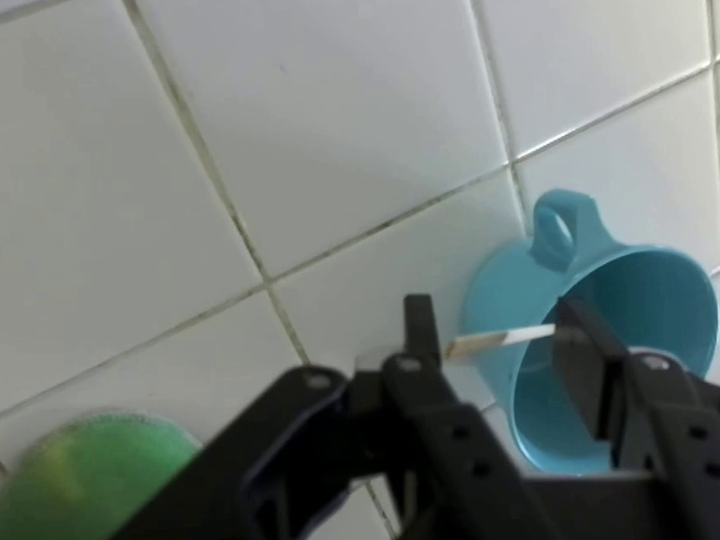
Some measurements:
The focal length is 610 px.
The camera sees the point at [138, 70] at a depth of 19.6 centimeters.
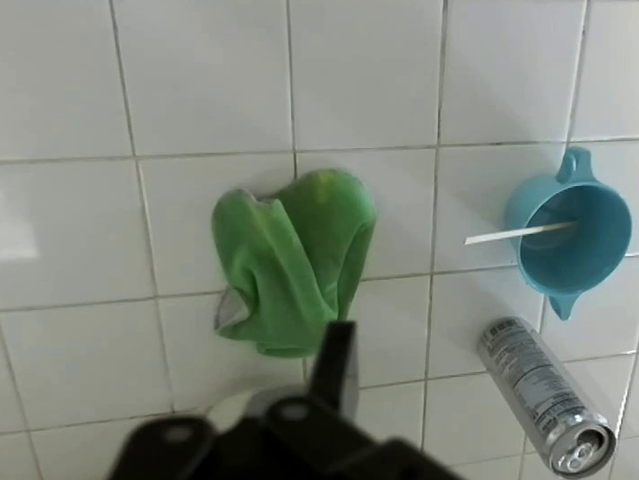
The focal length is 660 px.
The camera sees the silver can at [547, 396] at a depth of 48.0 centimeters.
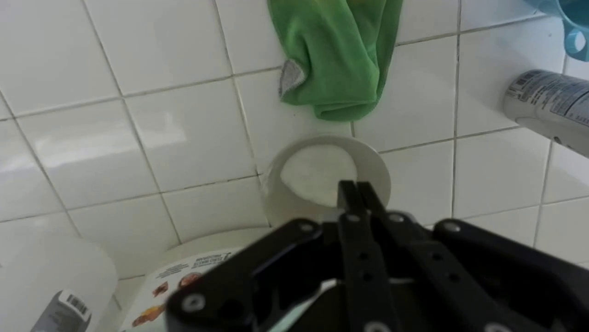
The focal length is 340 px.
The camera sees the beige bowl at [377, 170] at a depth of 32.9 centimeters.
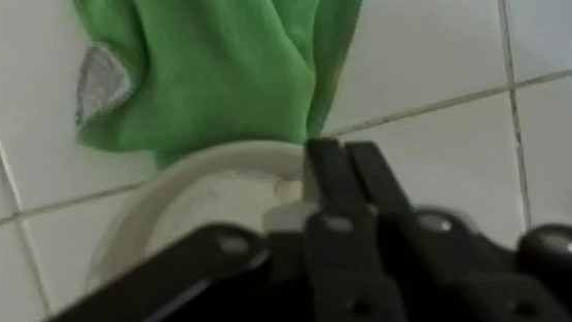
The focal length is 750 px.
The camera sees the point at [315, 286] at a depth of 10.5 centimeters.
